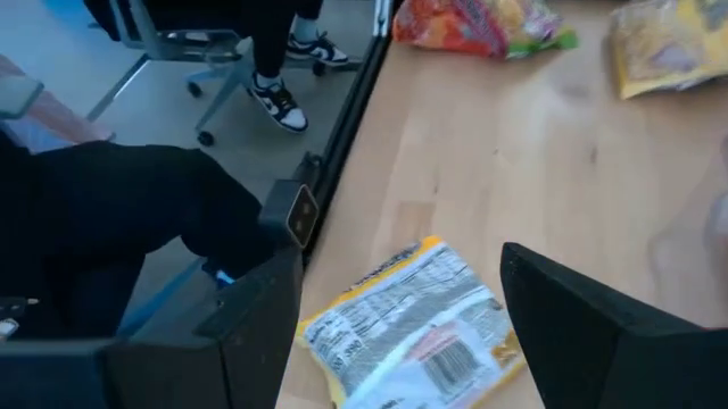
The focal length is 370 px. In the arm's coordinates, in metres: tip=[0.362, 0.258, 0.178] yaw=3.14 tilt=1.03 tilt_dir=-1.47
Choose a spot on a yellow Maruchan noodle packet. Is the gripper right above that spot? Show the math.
Yellow Maruchan noodle packet: pixel (411, 341)
Spot straight below the gripper: (422, 376)
Gap right in the picture ≈ -0.005 m
Gap up in the picture ≈ 0.021 m
Picture right, in the arm's axes = (cos(yaw), sin(yaw)) = (cos(3.14), sin(3.14)) = (-1.000, 0.002)
Picture up, in the arm's axes = (-sin(yaw), cos(yaw)) = (-0.002, -1.000)
Move = gap right · picture right + gap up · picture up = -0.005 · (-1.000, 0.002) + 0.021 · (-0.002, -1.000) = (0.005, -0.021) m
New position = tip + move = (0.362, 0.258) + (0.005, -0.021) = (0.367, 0.237) m
Distance to move = √(0.005² + (-0.021)²) = 0.022 m
Lined up (within 0.02 m)? 0.022 ≥ 0.02, so no
